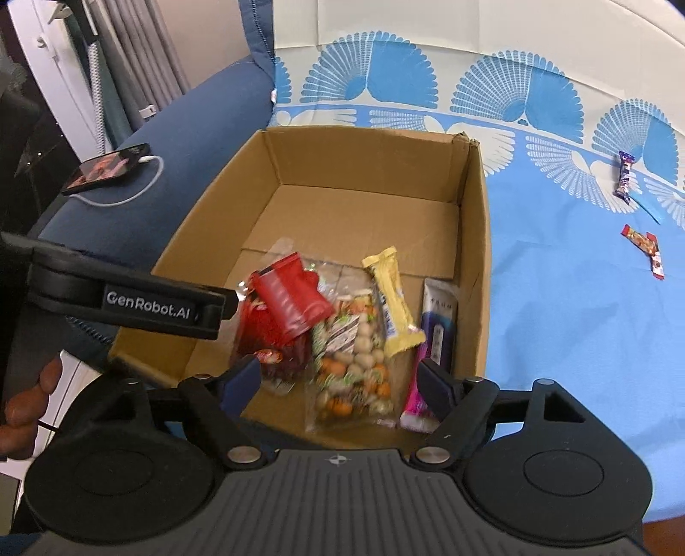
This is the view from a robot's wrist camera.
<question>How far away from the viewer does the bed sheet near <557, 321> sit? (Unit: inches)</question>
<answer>The camera is 12.2 inches from the bed sheet near <557, 321>.</answer>
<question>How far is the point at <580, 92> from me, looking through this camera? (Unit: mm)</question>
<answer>Its depth is about 391 millimetres.</answer>
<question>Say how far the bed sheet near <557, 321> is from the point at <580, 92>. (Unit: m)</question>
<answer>Just about 0.465 metres.</answer>
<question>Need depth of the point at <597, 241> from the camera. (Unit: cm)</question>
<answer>Around 36.0 centimetres.</answer>
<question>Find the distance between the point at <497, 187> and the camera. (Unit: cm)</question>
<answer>Its depth is about 44.4 centimetres.</answer>
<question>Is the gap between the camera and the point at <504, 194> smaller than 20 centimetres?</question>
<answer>No</answer>
